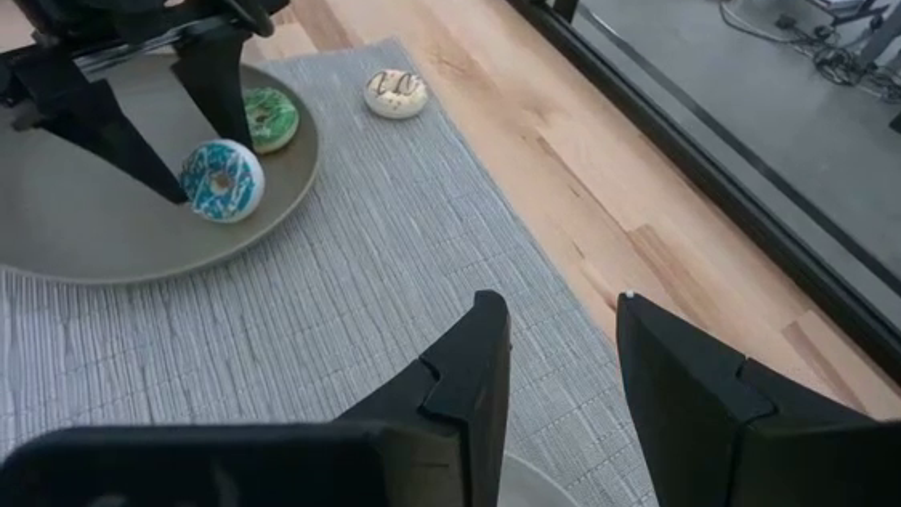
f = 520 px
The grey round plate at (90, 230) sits 31.6 centimeters from the gripper's fingertips.
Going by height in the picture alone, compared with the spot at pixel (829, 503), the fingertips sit higher.
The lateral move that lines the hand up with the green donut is 17.7 centimeters left.
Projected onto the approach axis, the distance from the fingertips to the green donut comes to 26.3 centimeters.
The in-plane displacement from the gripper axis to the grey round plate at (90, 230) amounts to 25.5 centimeters left and 5.2 centimeters down.
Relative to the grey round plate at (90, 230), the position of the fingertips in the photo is lower.
